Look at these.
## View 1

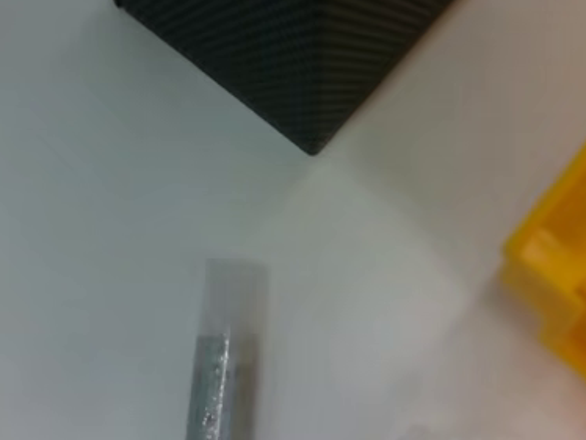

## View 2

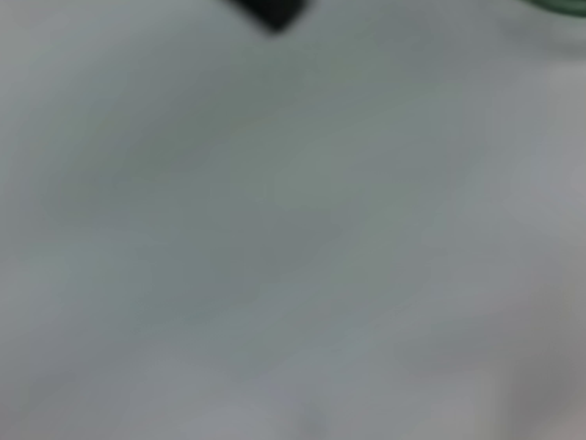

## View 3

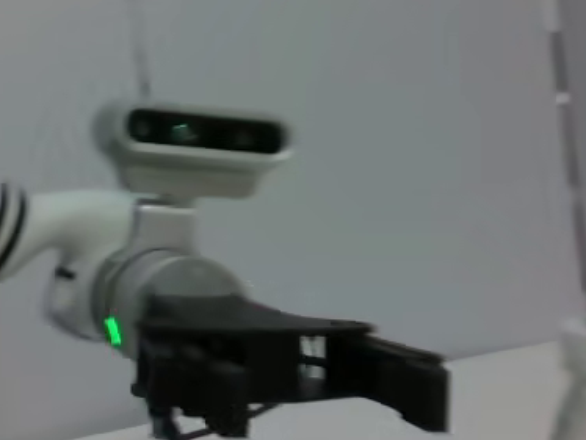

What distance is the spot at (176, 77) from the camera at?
86.5 cm.
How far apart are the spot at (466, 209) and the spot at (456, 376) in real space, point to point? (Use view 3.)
16.2 cm.
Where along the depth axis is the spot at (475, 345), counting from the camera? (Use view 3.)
96.5 cm.
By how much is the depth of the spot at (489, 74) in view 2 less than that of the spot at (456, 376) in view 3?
64.7 cm.
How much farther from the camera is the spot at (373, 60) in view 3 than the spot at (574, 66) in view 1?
65.7 cm.
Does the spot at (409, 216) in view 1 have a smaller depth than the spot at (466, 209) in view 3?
Yes.
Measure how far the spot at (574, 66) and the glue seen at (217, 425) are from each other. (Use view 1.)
12.8 cm.
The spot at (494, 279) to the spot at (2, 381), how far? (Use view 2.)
13.5 cm.
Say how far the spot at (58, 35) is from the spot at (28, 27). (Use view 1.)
0.9 cm.
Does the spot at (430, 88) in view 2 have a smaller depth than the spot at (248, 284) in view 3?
Yes.
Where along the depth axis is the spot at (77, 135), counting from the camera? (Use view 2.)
27.2 cm.
